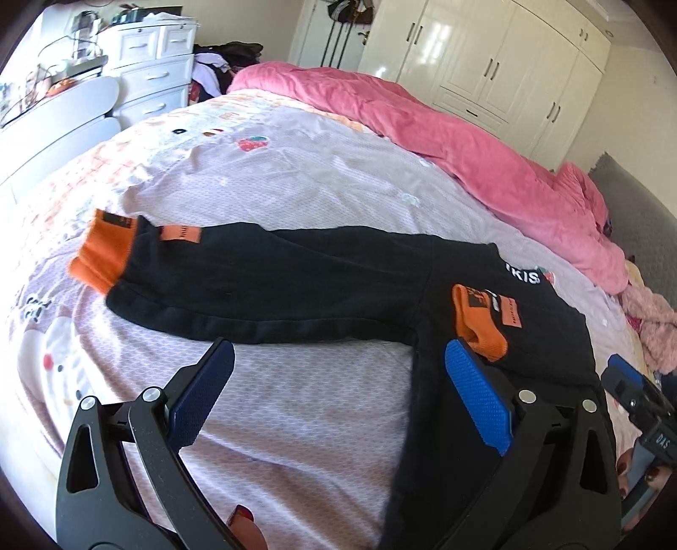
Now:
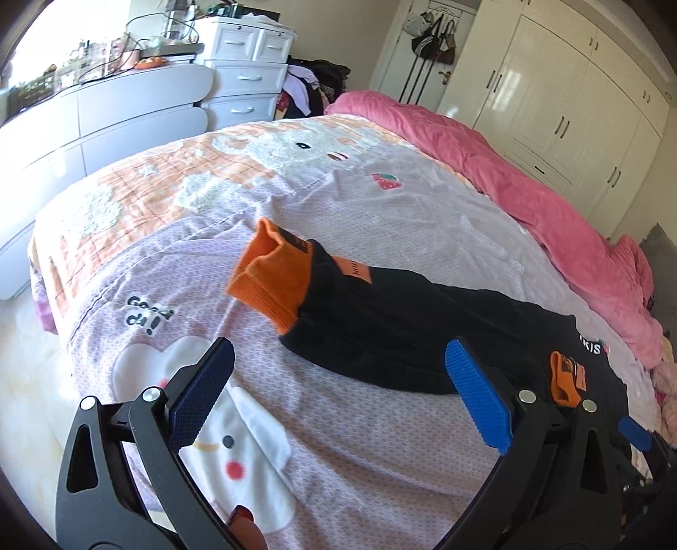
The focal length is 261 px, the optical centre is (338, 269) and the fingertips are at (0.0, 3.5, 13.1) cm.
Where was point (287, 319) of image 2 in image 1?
[104, 287]
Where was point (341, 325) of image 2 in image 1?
[151, 285]
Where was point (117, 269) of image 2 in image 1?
[22, 280]
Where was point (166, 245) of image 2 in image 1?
[50, 252]
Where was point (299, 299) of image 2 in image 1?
[117, 268]
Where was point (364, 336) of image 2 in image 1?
[171, 291]
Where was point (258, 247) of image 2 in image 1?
[88, 233]
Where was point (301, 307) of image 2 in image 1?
[118, 275]
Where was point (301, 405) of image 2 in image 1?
[123, 360]
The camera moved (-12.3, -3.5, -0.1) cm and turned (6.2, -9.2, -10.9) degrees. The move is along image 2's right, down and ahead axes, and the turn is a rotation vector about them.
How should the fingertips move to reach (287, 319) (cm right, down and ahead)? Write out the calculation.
Same point in image 1: (104, 287)
Lens distortion: too large to triangulate
Depth ≈ 17.0 cm
Right of the camera = (x - centre x) × depth / focal length = (287 - 338) × 17.0 / 261 = -3.3 cm
Down from the camera = (y - centre y) × depth / focal length = (319 - 269) × 17.0 / 261 = 3.3 cm
From the fingertips = (right, down, depth) - fingertips = (-3.3, 3.3, 17.0) - (0.0, 3.5, 13.1) = (-3.3, -0.2, 3.9) cm
Is that point where the fingertips would close? no
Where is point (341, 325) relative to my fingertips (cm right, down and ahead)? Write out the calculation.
Same point in image 1: (151, 285)
Lens distortion: too large to triangulate
Depth ≈ 19.0 cm
Right of the camera = (x - centre x) × depth / focal length = (341 - 338) × 19.0 / 261 = 0.2 cm
Down from the camera = (y - centre y) × depth / focal length = (325 - 269) × 19.0 / 261 = 4.1 cm
From the fingertips = (right, down, depth) - fingertips = (0.2, 4.1, 19.0) - (0.0, 3.5, 13.1) = (0.2, 0.6, 5.9) cm
Is that point where the fingertips would close? no
